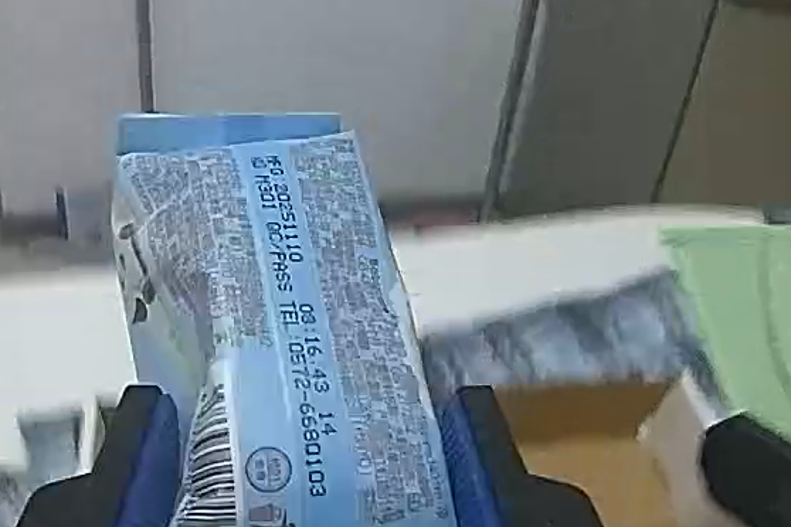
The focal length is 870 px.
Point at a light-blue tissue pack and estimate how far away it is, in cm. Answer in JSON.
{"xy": [250, 241], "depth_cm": 12.9}
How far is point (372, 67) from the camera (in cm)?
146.4
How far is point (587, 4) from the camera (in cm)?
131.7
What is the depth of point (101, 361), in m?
0.377
